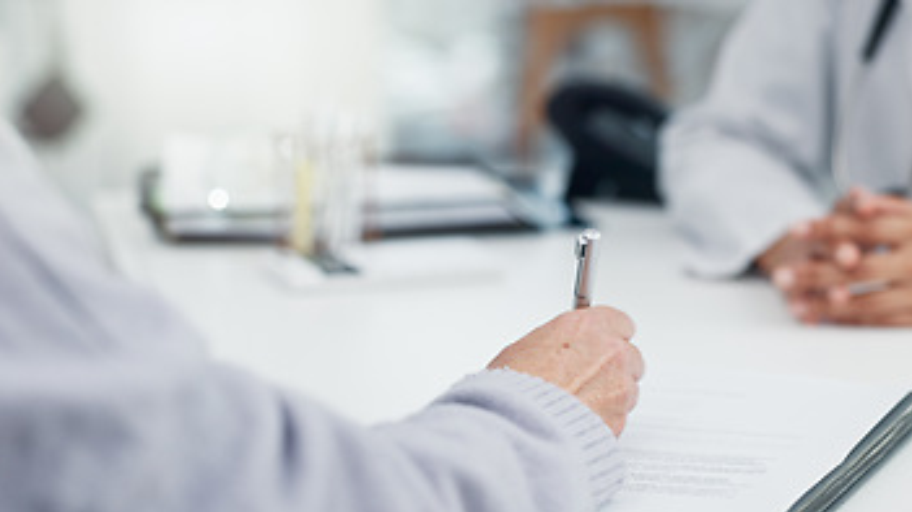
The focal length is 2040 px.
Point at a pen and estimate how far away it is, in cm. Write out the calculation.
Pixel: (585, 266)
Edges: (580, 307), (588, 230)
Span in pixels = √((588 - 580)² + (307 - 230)²) = 77 px
Physical span ≈ 4.8 cm
Distance from the camera = focal length · physical span / span in pixels = 2040 · 4.8 / 77 = 127.2 cm
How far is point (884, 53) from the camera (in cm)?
184.4
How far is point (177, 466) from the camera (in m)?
0.943
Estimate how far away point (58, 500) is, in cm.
92.1
